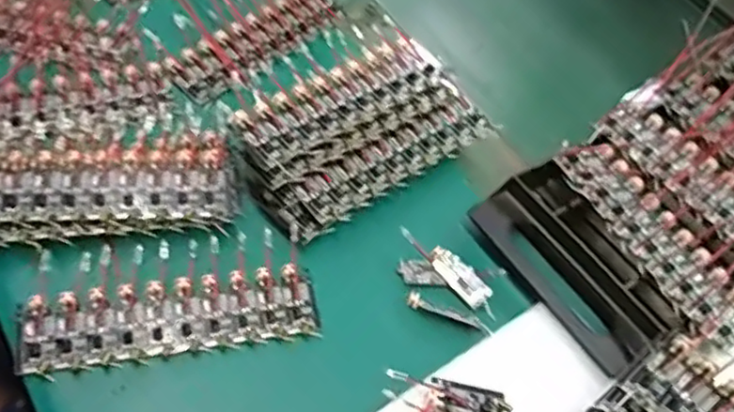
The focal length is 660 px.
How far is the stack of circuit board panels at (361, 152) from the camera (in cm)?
44.4
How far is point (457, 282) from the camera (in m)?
0.407
